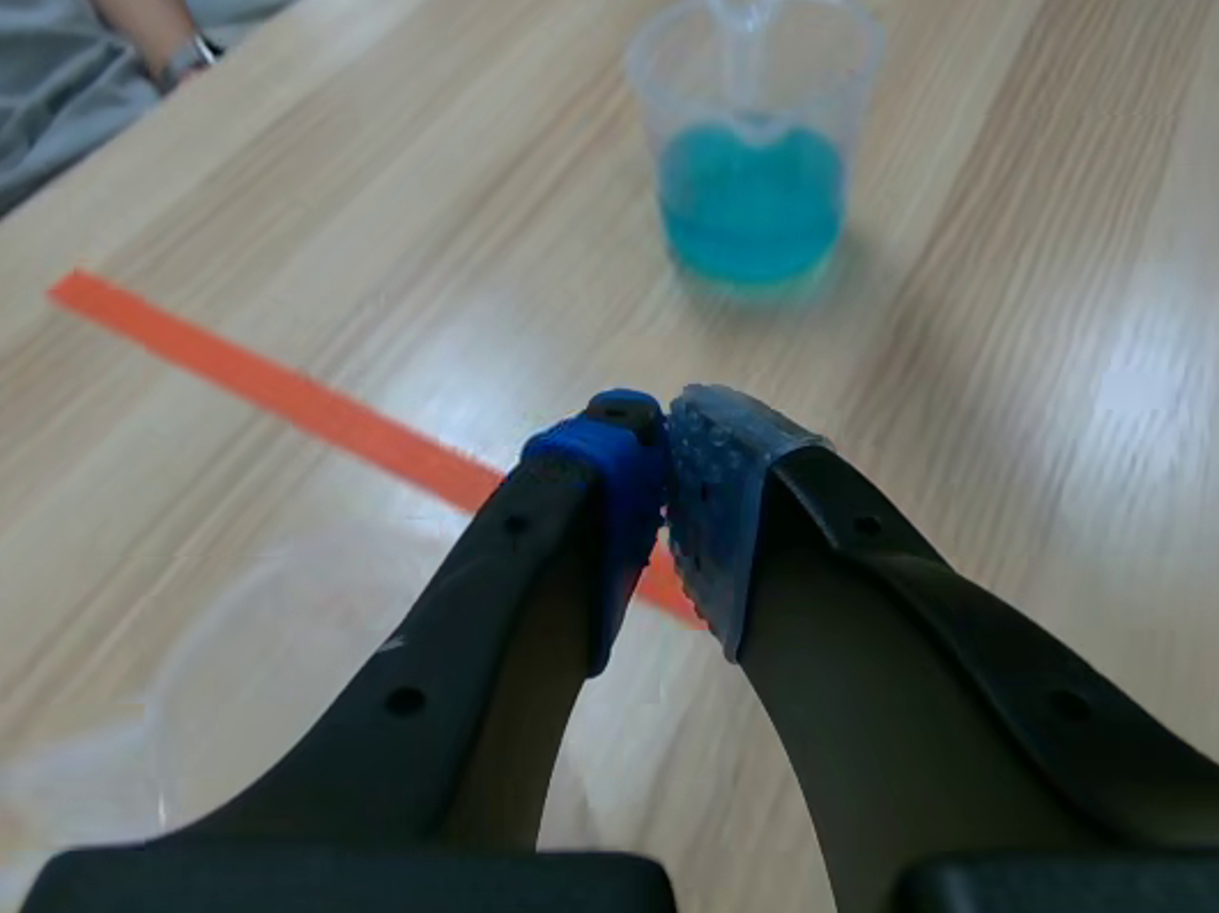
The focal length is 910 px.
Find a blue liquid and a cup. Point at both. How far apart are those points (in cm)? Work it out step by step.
Blue liquid: pixel (753, 212), depth ~ 33.8 cm
Cup: pixel (753, 86), depth ~ 38.2 cm
Gap across the image ~ 6.3 cm
Depth gap = 38.2 - 33.8 = 4.4 cm
Distance = sqrt(gap across the image**2 + depth gap**2) = sqrt(6.3**2 + 4.4**2) = 7.7 cm
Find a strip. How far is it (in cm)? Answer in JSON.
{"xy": [334, 417], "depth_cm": 34.8}
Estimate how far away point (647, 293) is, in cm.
37.6
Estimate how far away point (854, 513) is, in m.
0.086
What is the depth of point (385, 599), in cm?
30.1
